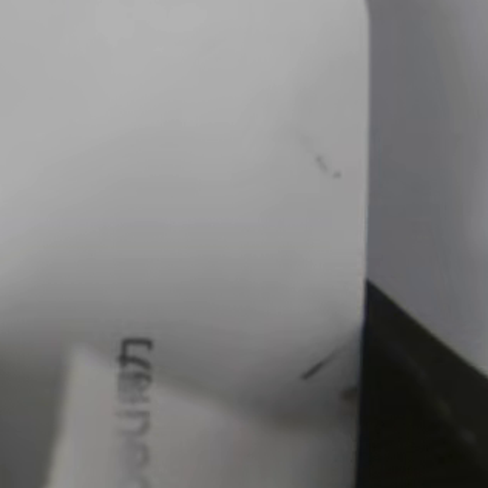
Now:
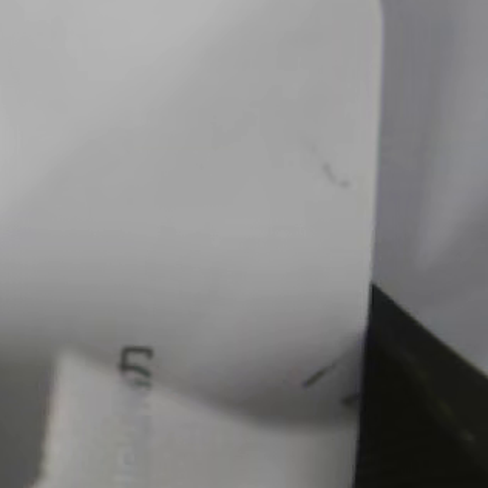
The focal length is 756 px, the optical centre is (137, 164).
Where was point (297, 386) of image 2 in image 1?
moved
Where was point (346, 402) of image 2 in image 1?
moved
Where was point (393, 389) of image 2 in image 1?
on the gripper
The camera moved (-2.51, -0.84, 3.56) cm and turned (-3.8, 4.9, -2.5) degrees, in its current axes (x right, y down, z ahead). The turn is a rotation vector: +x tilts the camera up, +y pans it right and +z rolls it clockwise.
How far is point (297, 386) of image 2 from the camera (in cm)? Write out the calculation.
Match in image 1: it moved, so can't triangulate
Depth by eye ≈ 9.9 cm
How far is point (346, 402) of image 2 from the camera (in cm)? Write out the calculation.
Match in image 1: it moved, so can't triangulate
Depth by eye ≈ 10.0 cm
